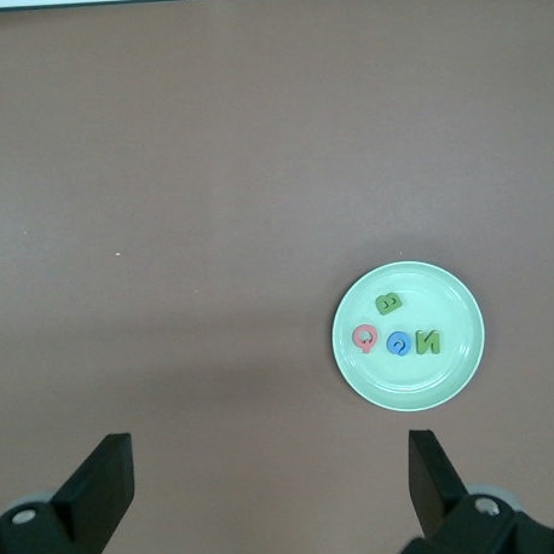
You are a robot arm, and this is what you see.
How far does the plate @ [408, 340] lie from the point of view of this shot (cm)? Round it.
About 63 centimeters from the camera.
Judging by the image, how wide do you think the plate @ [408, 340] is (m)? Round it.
Looks like 0.20 meters.
